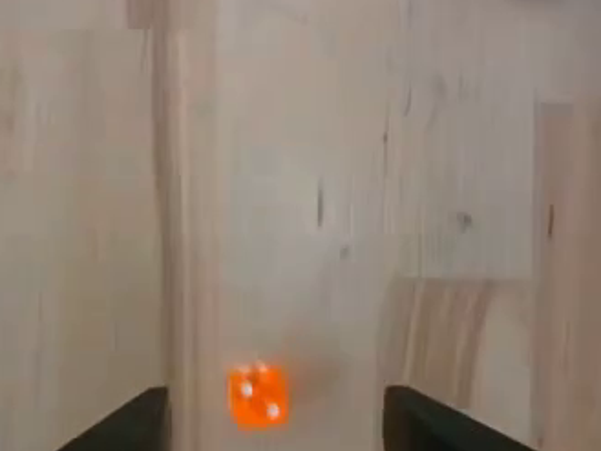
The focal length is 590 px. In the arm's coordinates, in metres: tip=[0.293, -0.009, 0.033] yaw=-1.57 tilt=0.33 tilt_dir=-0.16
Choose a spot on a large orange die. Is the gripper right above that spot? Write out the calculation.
Large orange die: at (256, 382)
Going straight down, the gripper lands at: (258, 375)
Offset right in the picture ~ -0.001 m
Offset up in the picture ~ -0.001 m
Picture right, in the arm's axes = (cos(yaw), sin(yaw)) = (cos(-1.57), sin(-1.57)) = (0.001, -1.000)
Picture up, in the arm's axes = (-sin(yaw), cos(yaw)) = (1.000, 0.001)
Move = offset right * picture right + offset up * picture up = -0.001 * (0.001, -1.000) + (-0.001) * (1.000, 0.001) = (-0.001, 0.001) m
New position = tip + move = (0.293, -0.009) + (-0.001, 0.001) = (0.292, -0.008) m
Length of the move = sqrt((-0.001)**2 + 0.001**2) = 0.001 m
Lined up (within 0.02 m)? 0.001 < 0.02, so yes
